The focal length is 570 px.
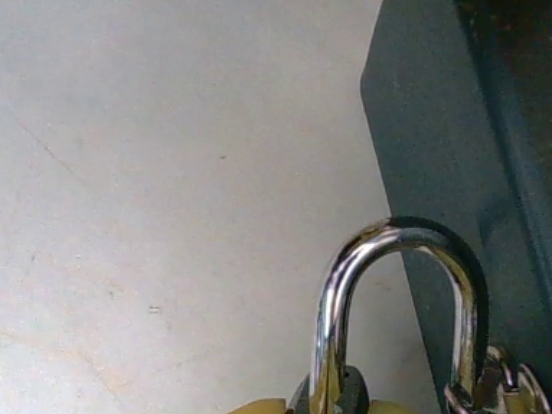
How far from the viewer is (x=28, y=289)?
13.6 centimetres

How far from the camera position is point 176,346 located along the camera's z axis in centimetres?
13.2

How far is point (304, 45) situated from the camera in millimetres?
147

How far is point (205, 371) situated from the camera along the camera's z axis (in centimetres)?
13.1

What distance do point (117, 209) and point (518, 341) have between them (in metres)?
0.099

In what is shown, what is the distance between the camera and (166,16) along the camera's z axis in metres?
0.149

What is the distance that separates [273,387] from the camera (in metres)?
0.130

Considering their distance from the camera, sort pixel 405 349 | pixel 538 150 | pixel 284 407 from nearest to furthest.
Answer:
pixel 538 150, pixel 284 407, pixel 405 349

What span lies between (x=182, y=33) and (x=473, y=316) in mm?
106

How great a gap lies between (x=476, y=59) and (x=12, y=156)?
118mm

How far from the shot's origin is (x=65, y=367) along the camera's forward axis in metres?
0.132

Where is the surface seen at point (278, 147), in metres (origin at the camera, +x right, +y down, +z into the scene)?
(0.001, -0.015, 0.141)

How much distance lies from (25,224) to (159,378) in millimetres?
49

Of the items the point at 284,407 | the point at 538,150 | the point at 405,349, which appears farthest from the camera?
the point at 405,349

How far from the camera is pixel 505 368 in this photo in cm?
7.6

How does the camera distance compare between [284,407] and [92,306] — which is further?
[92,306]

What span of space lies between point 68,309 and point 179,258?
2.8cm

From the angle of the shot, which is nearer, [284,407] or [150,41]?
[284,407]

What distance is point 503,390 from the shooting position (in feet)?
0.249

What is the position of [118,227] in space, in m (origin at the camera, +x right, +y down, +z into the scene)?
(-0.038, 0.005, 0.139)

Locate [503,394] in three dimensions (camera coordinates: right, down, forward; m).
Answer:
(0.032, 0.026, 0.076)

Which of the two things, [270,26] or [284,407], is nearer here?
[284,407]

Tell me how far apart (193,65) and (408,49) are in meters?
0.071
